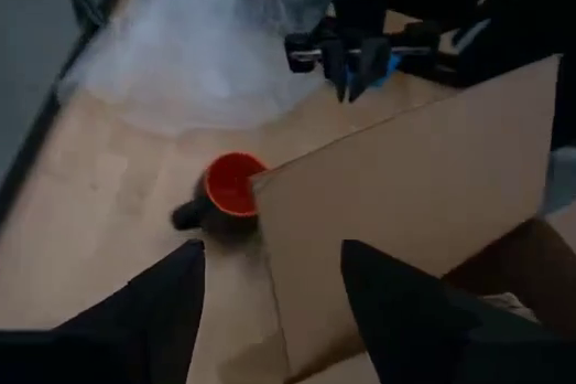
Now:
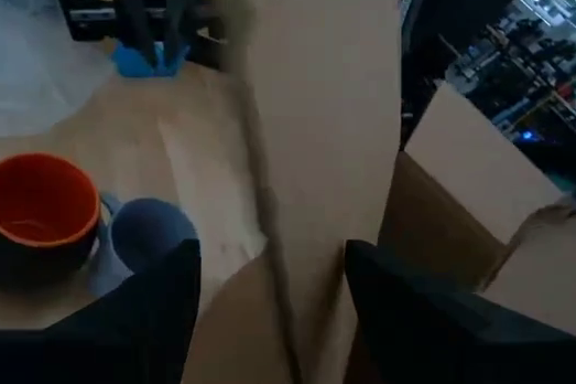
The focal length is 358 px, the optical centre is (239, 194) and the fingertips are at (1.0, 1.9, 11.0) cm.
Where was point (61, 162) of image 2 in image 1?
[253, 160]
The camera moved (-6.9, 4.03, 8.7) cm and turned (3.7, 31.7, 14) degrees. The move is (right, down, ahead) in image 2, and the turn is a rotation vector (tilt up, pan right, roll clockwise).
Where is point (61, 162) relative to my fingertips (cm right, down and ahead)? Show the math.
Match in image 1: (253, 160)
Lens distortion: small
With the camera's turn undone = (253, 160) rotated by (-3.7, -31.7, -14) degrees = (32, 205)
Shift in y = 205 − 162 = 43 px
Pixels from centre = 205 − 194 = 11 px
Depth = (focal length × move down − pixels from centre × move ahead) ÷ shift = (358 × 4.03 − 11 × 8.7) ÷ 43 = (1442.74 − 95.7) ÷ 43 = 1347.04 ÷ 43 = 31.3 cm
Right of the camera ≈ -15.8 cm
Down from the camera ≈ -2.8 cm
Offset = (right, down, depth) − fingertips = (-15.8, -2.8, 31.3) − (1.0, 1.9, 11.0) = (-16.8, -4.7, 20.3) cm
Is that point where the fingertips would close? no
